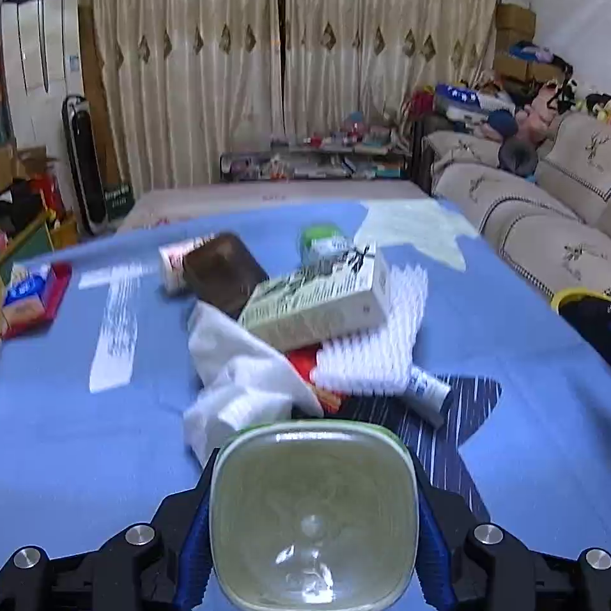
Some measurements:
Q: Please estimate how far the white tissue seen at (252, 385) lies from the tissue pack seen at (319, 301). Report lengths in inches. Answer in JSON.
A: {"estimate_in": 2.7}
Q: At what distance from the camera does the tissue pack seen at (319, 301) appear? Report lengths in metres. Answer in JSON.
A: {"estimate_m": 0.252}
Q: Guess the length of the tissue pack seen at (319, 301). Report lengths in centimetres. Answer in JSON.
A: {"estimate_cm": 10.6}
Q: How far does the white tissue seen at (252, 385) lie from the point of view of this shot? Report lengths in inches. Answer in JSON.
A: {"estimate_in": 9.3}
